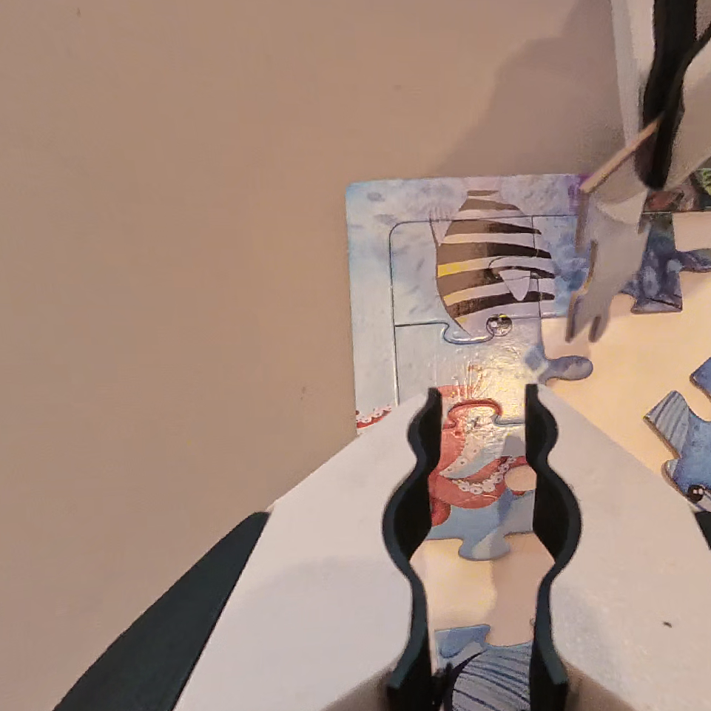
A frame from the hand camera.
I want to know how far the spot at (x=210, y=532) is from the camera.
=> 18.9 cm
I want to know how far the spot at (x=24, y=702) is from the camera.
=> 18.5 cm
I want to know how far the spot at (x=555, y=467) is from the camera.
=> 9.7 cm
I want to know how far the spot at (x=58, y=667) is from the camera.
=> 18.6 cm
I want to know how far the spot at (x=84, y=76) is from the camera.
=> 23.6 cm
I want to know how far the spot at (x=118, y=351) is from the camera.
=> 20.9 cm
